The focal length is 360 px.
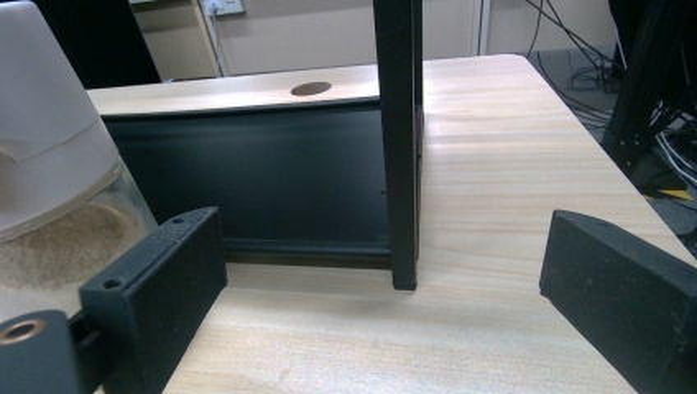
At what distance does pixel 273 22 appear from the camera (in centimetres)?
106.6

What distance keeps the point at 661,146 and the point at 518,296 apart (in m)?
0.878

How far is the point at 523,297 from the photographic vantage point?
0.102 meters

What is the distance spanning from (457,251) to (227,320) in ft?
0.251

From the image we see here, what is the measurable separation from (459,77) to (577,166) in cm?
13.8

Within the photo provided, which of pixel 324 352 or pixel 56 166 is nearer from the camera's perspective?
pixel 56 166

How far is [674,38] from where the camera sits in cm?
61.2

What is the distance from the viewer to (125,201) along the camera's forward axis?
8.4cm

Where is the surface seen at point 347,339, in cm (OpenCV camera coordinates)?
(0.0, 3.9, 9.8)

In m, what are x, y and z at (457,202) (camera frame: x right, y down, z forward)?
(0.044, 0.002, 0.142)

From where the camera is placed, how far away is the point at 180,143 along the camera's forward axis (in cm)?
20.9

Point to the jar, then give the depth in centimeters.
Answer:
[50, 164], 6.7 centimeters

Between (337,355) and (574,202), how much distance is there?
10.5 centimetres

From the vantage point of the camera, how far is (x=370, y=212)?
0.131 metres

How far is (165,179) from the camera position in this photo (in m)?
0.174

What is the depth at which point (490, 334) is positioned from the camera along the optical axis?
0.309 feet

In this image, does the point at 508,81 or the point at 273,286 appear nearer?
the point at 273,286

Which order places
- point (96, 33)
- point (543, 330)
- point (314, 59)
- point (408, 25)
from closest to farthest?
1. point (408, 25)
2. point (543, 330)
3. point (96, 33)
4. point (314, 59)
